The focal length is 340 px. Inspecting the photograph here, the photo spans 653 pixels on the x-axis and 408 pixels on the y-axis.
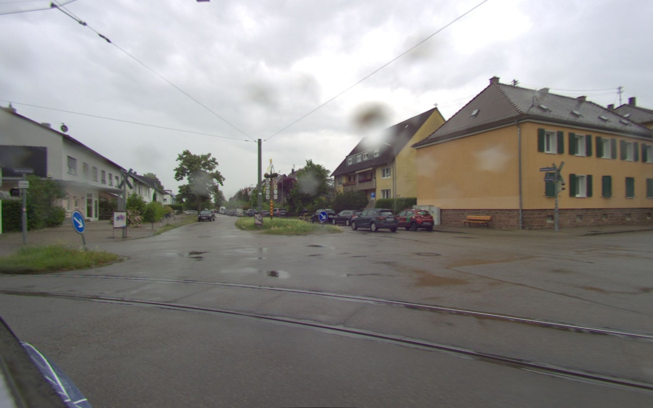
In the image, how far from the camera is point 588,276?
262 inches

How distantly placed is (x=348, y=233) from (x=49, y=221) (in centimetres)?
2104

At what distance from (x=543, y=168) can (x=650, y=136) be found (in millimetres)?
14631

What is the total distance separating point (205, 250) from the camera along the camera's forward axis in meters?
12.5

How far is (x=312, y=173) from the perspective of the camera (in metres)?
55.2

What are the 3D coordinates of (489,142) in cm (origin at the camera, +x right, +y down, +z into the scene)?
(1140, -395, 2303)

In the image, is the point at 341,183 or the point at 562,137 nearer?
the point at 562,137

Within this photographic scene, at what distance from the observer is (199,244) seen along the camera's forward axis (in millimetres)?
15416

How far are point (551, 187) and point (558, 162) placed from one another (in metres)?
1.91

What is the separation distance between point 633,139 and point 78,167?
45.7 m

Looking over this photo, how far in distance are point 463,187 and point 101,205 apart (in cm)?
3602

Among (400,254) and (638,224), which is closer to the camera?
(400,254)

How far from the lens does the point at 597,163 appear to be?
77.5 ft

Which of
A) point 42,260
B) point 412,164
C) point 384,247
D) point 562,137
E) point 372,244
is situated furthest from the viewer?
point 412,164

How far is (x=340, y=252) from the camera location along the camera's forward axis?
1115 centimetres

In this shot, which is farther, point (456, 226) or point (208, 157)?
point (208, 157)

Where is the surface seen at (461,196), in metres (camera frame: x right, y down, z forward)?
(10.43, -0.45, 25.40)

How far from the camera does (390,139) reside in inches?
1815

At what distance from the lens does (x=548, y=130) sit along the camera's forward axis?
2146 cm

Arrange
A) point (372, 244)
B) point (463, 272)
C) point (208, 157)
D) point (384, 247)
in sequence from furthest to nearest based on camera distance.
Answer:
point (208, 157) → point (463, 272) → point (372, 244) → point (384, 247)

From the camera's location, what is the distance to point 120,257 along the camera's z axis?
1029 centimetres

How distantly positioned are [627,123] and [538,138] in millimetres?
14506

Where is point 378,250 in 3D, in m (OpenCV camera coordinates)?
(1.99, 1.62, 11.87)
